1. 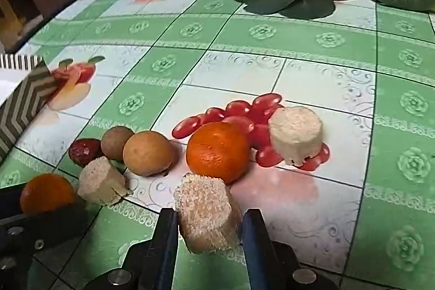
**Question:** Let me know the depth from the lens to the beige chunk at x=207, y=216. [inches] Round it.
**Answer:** 5

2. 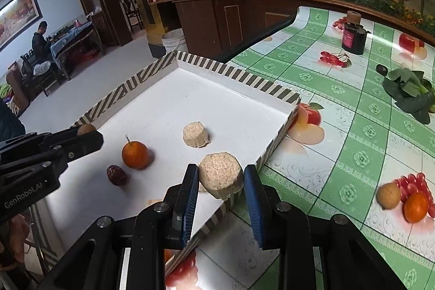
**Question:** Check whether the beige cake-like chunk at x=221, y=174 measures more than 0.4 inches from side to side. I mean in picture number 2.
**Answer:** yes

